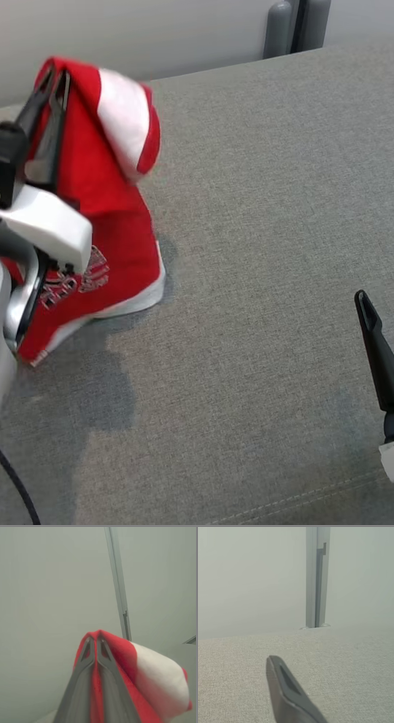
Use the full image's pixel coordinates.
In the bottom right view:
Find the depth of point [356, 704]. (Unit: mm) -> It's roughly 300 millimetres from the lens.
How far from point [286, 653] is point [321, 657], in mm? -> Just about 56 millimetres.
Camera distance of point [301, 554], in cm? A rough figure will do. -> It's about 74 centimetres away.
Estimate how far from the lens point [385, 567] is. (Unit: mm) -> Looks like 811 millimetres.
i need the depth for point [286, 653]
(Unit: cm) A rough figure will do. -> 41 centimetres from the camera.
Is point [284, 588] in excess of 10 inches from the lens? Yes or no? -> Yes.
